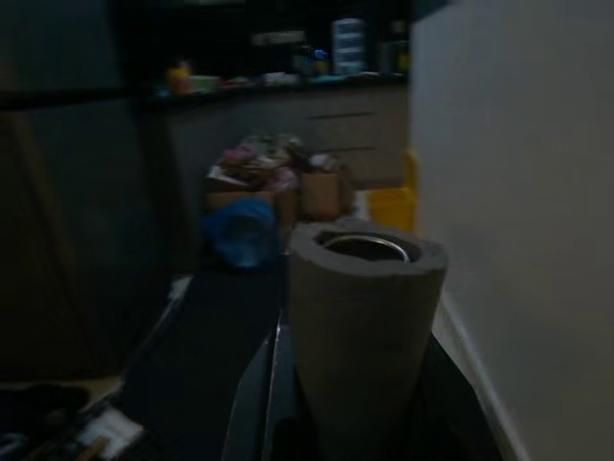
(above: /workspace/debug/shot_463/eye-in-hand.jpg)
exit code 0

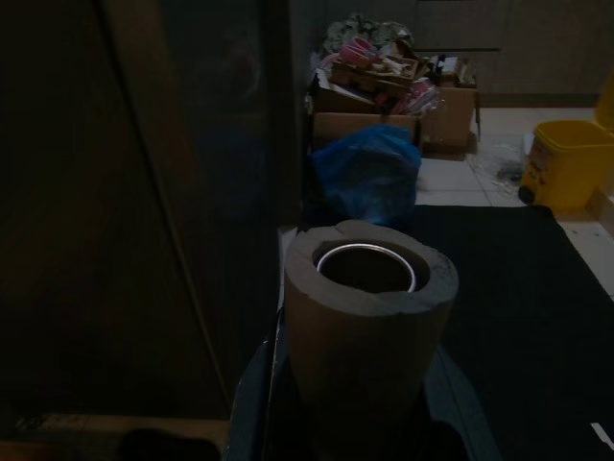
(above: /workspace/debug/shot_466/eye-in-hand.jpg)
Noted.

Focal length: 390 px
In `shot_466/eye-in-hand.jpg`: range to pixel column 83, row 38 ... 39.4 centimetres
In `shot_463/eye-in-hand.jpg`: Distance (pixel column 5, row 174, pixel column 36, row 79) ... 25.7 centimetres
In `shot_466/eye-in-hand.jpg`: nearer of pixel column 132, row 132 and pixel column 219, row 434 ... Pixel column 132, row 132
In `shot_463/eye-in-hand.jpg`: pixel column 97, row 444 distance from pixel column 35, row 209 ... 62.7 centimetres
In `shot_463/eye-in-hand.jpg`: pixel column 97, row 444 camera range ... 99.4 centimetres
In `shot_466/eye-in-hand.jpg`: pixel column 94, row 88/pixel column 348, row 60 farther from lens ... Pixel column 348, row 60
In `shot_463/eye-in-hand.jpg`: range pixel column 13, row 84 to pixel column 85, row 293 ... 57.3 centimetres
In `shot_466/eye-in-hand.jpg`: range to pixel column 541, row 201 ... 142.5 centimetres
